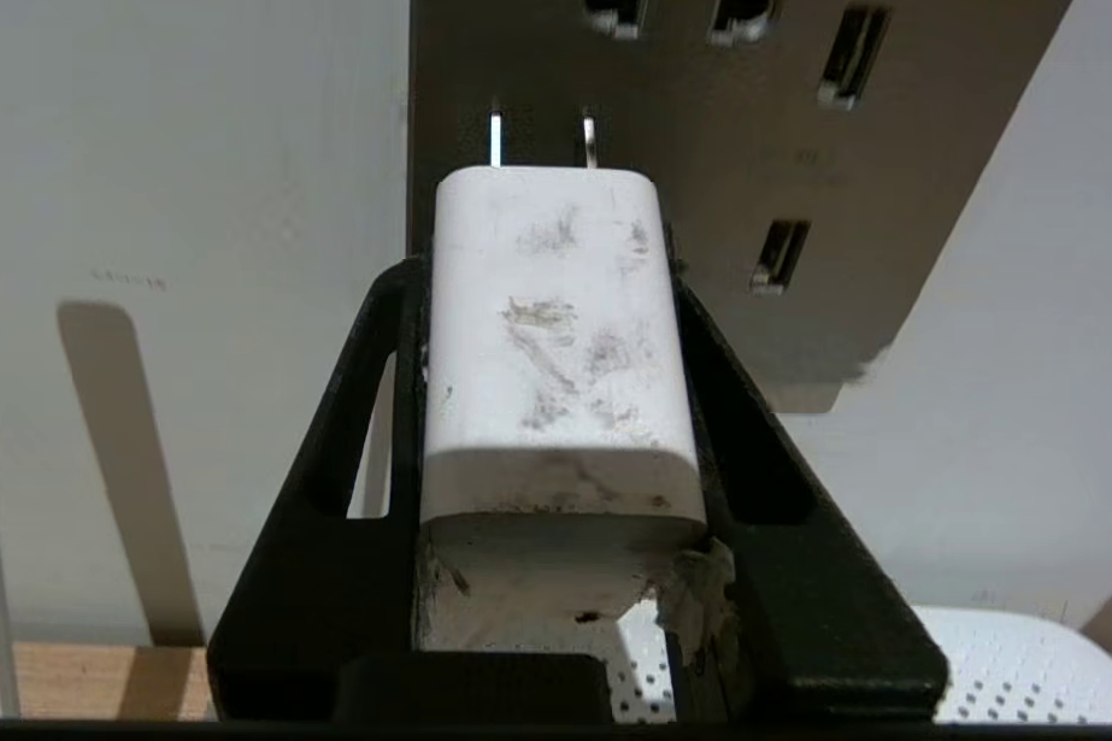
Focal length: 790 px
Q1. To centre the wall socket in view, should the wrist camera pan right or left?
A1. right

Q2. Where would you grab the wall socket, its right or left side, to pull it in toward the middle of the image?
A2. left

